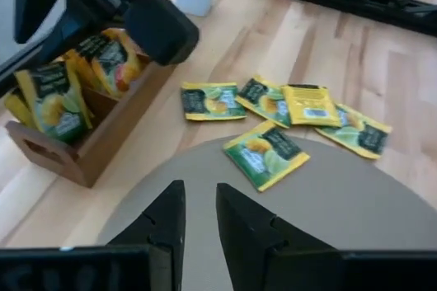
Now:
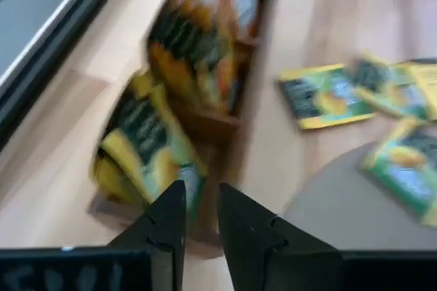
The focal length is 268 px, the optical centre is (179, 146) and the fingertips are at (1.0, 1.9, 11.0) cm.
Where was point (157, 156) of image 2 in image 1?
[51, 97]
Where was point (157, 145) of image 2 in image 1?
[54, 91]
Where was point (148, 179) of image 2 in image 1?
[38, 106]
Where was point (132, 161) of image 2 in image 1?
[30, 92]
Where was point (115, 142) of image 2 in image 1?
[22, 76]
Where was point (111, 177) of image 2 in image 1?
[18, 104]
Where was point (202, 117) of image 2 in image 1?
[99, 94]
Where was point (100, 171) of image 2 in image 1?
[10, 98]
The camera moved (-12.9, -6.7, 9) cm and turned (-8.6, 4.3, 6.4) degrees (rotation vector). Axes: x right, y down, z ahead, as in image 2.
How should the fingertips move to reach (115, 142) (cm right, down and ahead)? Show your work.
In image 1: (22, 76)
Lens distortion: small
Without the rotation = (22, 76) rotated by (8.6, -4.3, -6.4) degrees = (-25, 48)
Disparity in x = -25 - 115 = -140 px
Pixels from centre = -25 - 179 = -204 px
Depth = (focal length · move right - pixels from centre · move ahead) / disparity = (268 · (-12.9) - (-204) · 9) / (-140) = (-3457.2 - (-1836)) / (-140) = -1621.2 / (-140) = 11.6 cm
Right of the camera = (x - centre x) · depth / focal length = (115 - 179) · 11.6 / 268 = -2.8 cm
Down from the camera = (y - centre y) · depth / focal length = (142 - 146) · 11.6 / 268 = -0.2 cm
From the fingertips = (right, down, depth) - fingertips = (-2.8, -0.2, 11.6) - (1.0, 1.9, 11.0) = (-3.8, -2.1, 0.6) cm
Between the fingers? maybe
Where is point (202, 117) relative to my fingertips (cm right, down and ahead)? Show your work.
In image 1: (99, 94)
Lens distortion: small
Without the rotation = (99, 94) rotated by (8.6, -4.3, -6.4) degrees = (65, 60)
Disparity in x = 65 - 202 = -137 px
Pixels from centre = 65 - 179 = -114 px
Depth = (focal length · move right - pixels from centre · move ahead) / disparity = (268 · (-12.9) - (-114) · 9) / (-137) = (-3457.2 - (-1026)) / (-137) = -2431.2 / (-137) = 17.7 cm
Right of the camera = (x - centre x) · depth / focal length = (202 - 179) · 17.7 / 268 = 1.5 cm
Down from the camera = (y - centre y) · depth / focal length = (117 - 146) · 17.7 / 268 = -1.9 cm
From the fingertips = (right, down, depth) - fingertips = (1.5, -1.9, 17.7) - (1.0, 1.9, 11.0) = (0.5, -3.8, 6.7) cm
Between the fingers? no
